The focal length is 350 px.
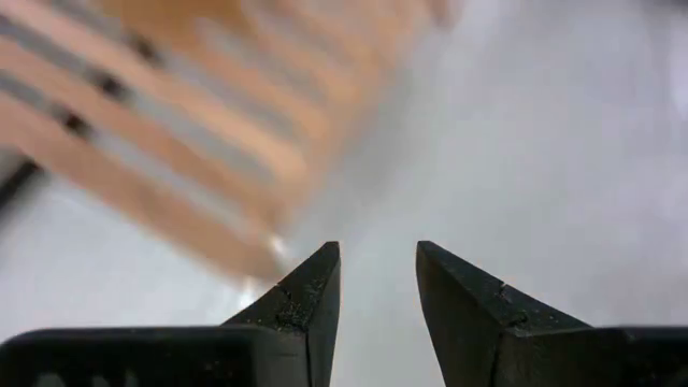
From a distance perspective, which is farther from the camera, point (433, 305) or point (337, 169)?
point (337, 169)

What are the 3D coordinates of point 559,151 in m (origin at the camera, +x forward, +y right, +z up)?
(0.410, 0.252, 0.053)

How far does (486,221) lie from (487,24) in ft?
0.930

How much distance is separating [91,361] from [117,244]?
34.9 cm

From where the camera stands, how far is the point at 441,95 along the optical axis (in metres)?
0.422

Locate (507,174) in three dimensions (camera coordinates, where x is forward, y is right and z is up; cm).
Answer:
(39.3, 18.2, 2.4)

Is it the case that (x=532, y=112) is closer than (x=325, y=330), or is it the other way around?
(x=325, y=330)

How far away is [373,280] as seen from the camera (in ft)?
1.115

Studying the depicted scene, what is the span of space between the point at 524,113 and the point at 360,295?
0.975 ft

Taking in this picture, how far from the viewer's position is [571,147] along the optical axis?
1.355 ft

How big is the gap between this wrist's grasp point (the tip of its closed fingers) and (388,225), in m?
0.253

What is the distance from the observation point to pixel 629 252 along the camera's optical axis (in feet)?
1.225

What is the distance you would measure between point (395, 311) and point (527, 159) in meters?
0.234

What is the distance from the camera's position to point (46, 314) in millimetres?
300

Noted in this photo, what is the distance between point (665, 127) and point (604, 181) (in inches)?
5.15

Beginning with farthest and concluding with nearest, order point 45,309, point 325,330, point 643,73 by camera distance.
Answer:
point 643,73 → point 45,309 → point 325,330

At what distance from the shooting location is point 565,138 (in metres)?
0.417

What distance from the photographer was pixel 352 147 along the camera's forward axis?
388 mm

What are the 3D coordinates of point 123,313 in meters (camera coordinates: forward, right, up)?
(0.309, -0.201, -0.105)

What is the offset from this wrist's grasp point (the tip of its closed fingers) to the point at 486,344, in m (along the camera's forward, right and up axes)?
(-0.045, 0.016, -0.009)

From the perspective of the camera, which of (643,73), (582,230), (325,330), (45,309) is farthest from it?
(643,73)

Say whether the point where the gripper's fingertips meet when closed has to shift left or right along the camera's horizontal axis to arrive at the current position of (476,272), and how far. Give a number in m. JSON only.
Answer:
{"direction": "right", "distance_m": 0.021}

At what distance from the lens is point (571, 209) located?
1.262ft

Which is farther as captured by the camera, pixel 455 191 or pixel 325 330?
pixel 455 191

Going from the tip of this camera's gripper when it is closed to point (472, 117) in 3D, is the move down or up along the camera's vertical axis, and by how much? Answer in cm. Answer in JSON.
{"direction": "up", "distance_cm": 11.3}

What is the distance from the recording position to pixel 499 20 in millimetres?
475

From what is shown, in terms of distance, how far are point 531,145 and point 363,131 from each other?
20.0 centimetres
